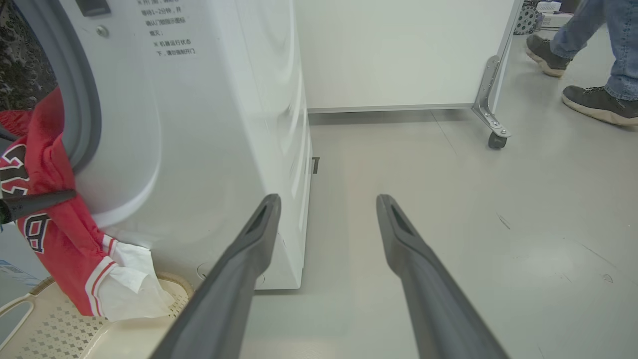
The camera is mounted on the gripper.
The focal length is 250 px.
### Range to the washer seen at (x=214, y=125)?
approx. 21.5 centimeters

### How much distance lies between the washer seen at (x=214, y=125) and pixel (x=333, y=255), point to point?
approx. 37.7 centimeters

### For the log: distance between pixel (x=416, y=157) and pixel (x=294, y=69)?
approx. 44.3 centimeters

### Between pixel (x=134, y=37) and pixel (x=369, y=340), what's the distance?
approx. 46.7 centimeters

